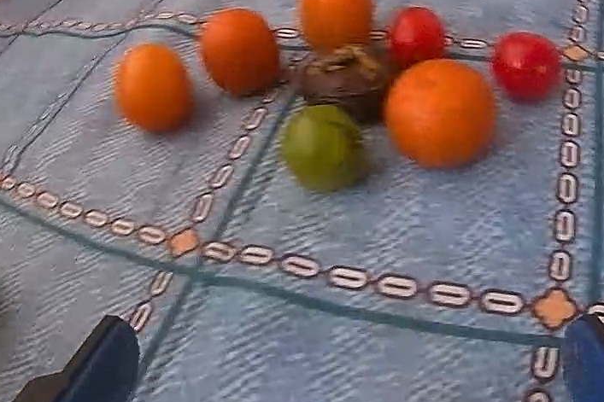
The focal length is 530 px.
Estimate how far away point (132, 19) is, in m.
0.305
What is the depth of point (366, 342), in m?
0.139
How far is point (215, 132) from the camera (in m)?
0.215
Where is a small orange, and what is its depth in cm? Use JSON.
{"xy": [153, 94], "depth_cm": 20.5}
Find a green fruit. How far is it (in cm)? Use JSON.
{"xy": [324, 152], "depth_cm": 16.5}
